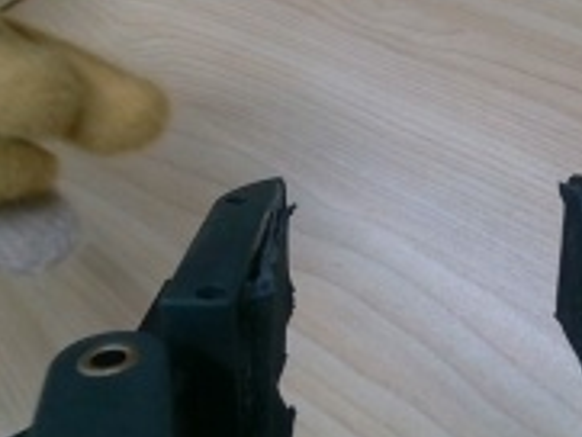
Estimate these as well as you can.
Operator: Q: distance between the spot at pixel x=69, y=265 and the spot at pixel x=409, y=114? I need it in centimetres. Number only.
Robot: 13.8
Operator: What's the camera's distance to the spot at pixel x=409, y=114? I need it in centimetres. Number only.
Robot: 26.2
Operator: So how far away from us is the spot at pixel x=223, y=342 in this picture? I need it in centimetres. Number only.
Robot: 7.4
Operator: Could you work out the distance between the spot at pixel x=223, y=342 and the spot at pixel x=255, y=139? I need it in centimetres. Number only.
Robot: 21.0
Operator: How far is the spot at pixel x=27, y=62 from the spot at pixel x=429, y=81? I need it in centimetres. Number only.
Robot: 16.6
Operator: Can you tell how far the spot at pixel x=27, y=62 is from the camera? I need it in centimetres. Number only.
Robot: 14.6
